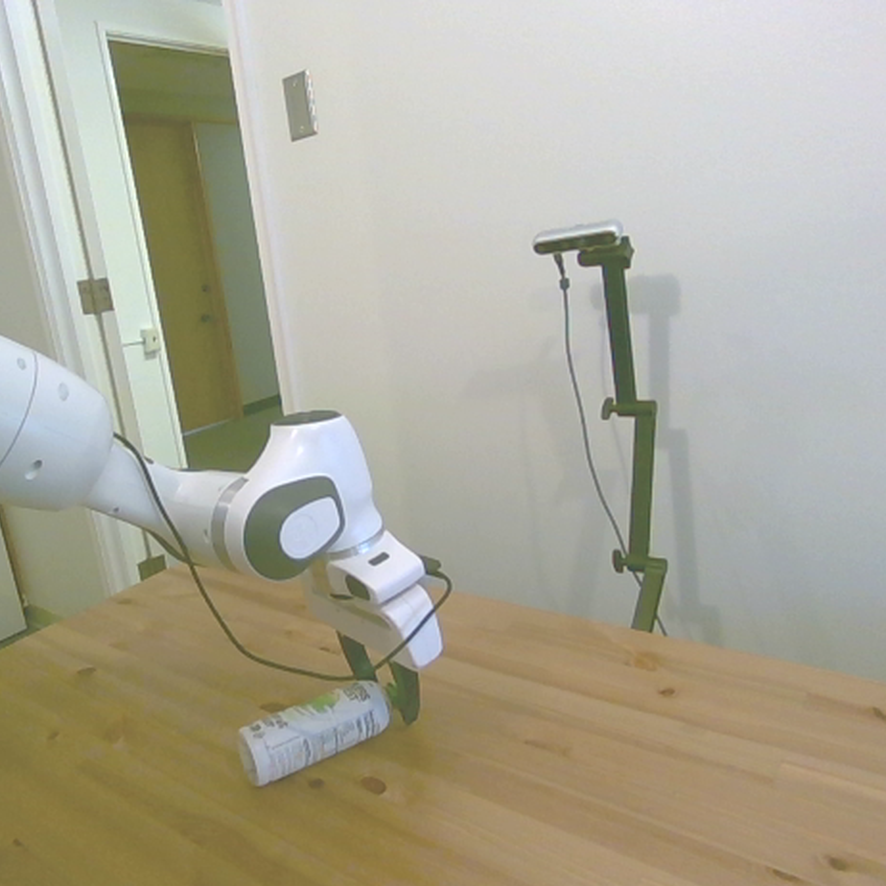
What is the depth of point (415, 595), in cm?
71.8
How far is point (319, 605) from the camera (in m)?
0.84
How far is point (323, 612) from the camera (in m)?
0.84
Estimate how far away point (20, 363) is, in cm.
49.6
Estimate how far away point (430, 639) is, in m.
0.72
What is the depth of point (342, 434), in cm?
71.0
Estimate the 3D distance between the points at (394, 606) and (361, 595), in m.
0.03
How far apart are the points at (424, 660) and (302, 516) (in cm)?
18.9
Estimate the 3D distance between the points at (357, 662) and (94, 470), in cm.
42.6
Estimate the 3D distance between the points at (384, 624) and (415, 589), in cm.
5.0
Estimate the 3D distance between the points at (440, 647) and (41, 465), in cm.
41.0
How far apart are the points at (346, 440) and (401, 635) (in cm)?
19.0
